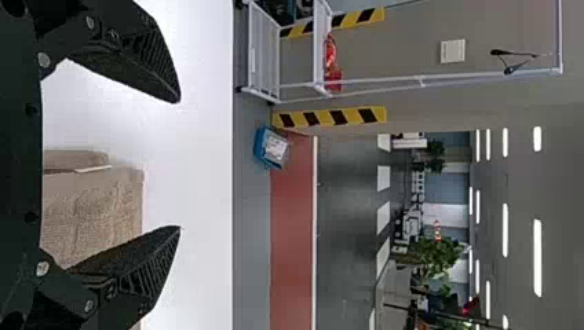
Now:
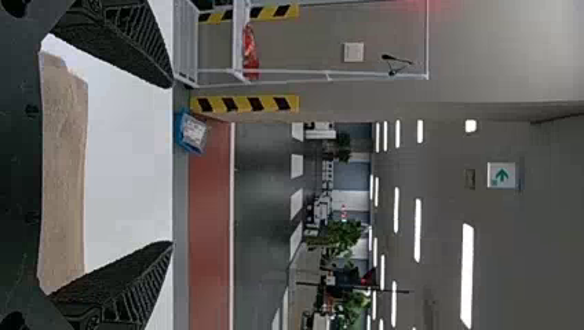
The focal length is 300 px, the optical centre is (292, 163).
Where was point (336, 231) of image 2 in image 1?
[429, 250]
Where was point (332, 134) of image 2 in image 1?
[423, 142]
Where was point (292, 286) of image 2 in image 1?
[379, 308]
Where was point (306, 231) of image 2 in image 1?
[394, 248]
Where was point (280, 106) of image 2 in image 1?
[365, 118]
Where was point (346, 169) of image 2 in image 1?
[439, 180]
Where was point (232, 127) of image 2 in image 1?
[314, 141]
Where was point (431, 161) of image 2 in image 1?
[555, 173]
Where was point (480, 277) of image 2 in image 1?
out of view
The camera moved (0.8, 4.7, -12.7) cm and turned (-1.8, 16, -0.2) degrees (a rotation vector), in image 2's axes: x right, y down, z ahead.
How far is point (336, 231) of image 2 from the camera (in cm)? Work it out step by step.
Same point in image 1: (429, 250)
Lens distortion: small
Without the rotation = (429, 250) rotated by (1.8, -16, 0.2) degrees = (336, 234)
Parallax in y = 234 − 231 = 3 px, too small to triangulate
Depth by eye ≈ 937.0 cm
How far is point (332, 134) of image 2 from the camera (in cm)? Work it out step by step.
Same point in image 1: (423, 142)
Lens distortion: small
Without the rotation = (423, 142) rotated by (1.8, -16, 0.2) degrees = (332, 135)
Parallax in y = 135 − 134 = 1 px, too small to triangulate
Depth by eye ≈ 923.2 cm
